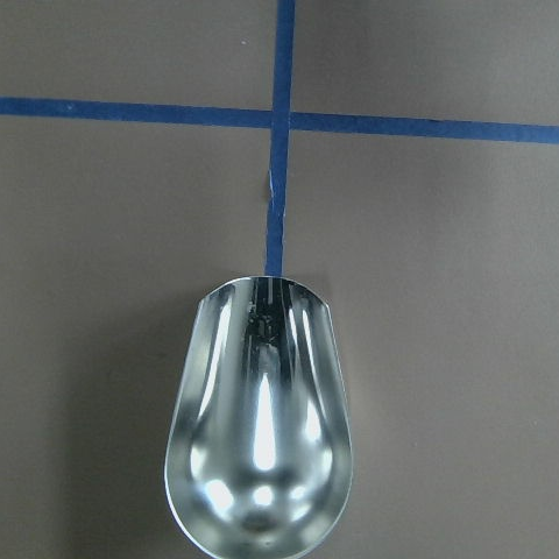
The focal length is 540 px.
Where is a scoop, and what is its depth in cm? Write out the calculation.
Pixel: (259, 465)
Edge pixels: (172, 417), (346, 417)
Apparent size = 346 - 172 = 174 px
True size ≈ 9.3 cm
Depth = focal length · true size / apparent size = 540 · 9.3 / 174 = 28.9 cm
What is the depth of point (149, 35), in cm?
30.4
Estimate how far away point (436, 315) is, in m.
0.32
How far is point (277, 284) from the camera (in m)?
0.30
